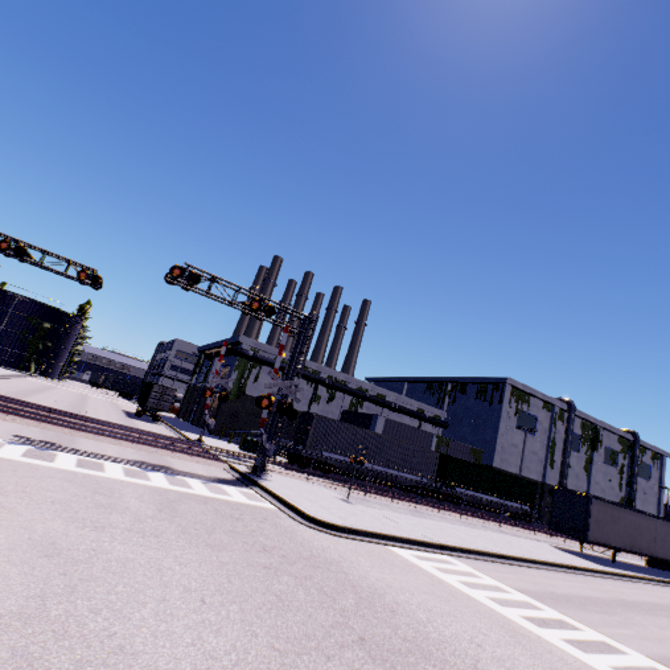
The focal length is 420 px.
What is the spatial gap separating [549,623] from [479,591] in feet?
5.85

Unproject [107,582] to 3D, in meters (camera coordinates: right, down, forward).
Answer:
(-3.22, 3.54, 6.25)

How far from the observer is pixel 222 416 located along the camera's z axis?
4470 centimetres

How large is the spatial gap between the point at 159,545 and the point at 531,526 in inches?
1512

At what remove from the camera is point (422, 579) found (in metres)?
11.1

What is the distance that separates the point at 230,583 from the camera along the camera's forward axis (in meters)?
7.40

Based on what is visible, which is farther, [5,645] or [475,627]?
[475,627]

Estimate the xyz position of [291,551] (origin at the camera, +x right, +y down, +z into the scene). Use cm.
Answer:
(-102, 525, 1035)

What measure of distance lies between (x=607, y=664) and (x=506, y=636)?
2124mm

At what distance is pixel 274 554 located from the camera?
9.75m

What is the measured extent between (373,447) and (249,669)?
28.6 m

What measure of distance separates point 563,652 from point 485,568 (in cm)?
663

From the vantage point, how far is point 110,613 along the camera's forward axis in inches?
213

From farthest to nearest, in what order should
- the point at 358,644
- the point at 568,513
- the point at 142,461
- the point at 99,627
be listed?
the point at 568,513 → the point at 142,461 → the point at 358,644 → the point at 99,627

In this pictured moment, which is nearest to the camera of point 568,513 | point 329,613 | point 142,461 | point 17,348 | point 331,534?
point 329,613

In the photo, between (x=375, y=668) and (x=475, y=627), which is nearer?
(x=375, y=668)

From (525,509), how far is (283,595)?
1564 inches

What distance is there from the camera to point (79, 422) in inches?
951

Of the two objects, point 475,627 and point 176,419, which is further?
point 176,419

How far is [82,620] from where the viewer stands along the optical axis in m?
5.12

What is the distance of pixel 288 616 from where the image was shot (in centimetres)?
671

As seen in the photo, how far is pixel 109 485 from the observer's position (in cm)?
1193

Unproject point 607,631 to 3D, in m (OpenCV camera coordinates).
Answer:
(7.15, 7.79, 10.96)
